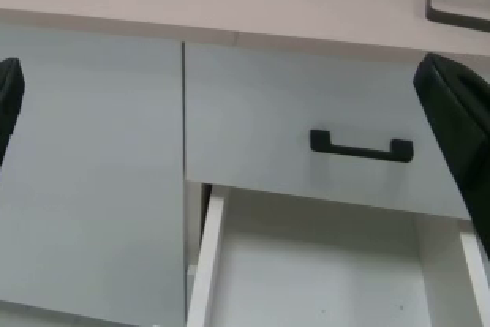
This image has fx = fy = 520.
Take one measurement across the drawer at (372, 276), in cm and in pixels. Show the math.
Physical span ≈ 32.7 cm
Edge pixels: (196, 272), (485, 279)
Span in the image = √((485 − 196)² + (279 − 272)²) = 289 px
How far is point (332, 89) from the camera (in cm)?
50.1
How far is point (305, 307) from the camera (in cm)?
69.9
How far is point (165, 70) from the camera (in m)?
0.52
